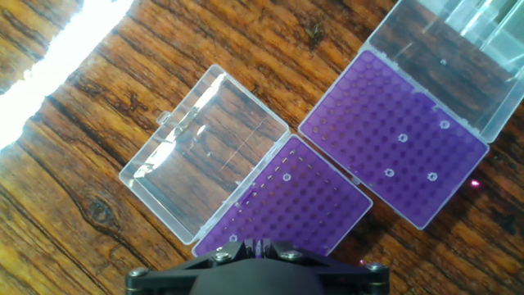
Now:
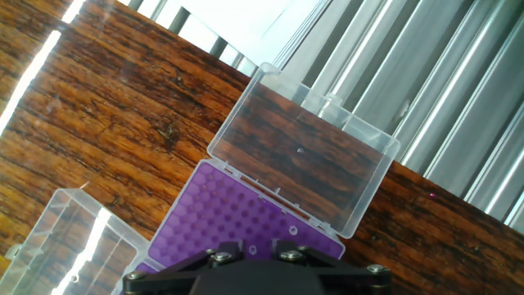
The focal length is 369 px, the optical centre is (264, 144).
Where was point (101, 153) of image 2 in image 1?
[248, 43]
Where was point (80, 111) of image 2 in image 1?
[234, 0]
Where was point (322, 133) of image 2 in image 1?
[462, 51]
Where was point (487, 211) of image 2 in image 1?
out of view
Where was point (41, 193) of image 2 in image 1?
[185, 73]
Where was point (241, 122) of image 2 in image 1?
[385, 30]
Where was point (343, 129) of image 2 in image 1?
[482, 49]
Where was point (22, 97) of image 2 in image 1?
out of view
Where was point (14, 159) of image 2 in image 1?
[163, 36]
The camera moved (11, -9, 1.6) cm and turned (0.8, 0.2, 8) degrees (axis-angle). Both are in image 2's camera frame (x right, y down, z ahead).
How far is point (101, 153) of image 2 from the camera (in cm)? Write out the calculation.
Same point in image 1: (248, 43)
Lens distortion: small
With the camera's turn undone = (248, 43) rotated by (-0.8, -0.2, -8) degrees = (233, 52)
Parallax in x = 233 - 101 = 132 px
Pixels from centre = 233 - 264 = -31 px
Depth = (focal length * move right - pixels from centre * move ahead) / parallax = (369 * 11 - (-31) * 1.6) / 132 = (4059 - (-49.6)) / 132 = 4108.6 / 132 = 31.1 cm
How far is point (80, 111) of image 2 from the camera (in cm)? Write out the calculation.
Same point in image 1: (234, 0)
Lens distortion: small
With the camera's turn undone = (234, 0) rotated by (-0.8, -0.2, -8) degrees = (214, 11)
Parallax in x = 214 - 80 = 134 px
Pixels from centre = 214 - 264 = -50 px
Depth = (focal length * move right - pixels from centre * move ahead) / parallax = (369 * 11 - (-50) * 1.6) / 134 = (4059 - (-80)) / 134 = 4139 / 134 = 30.9 cm
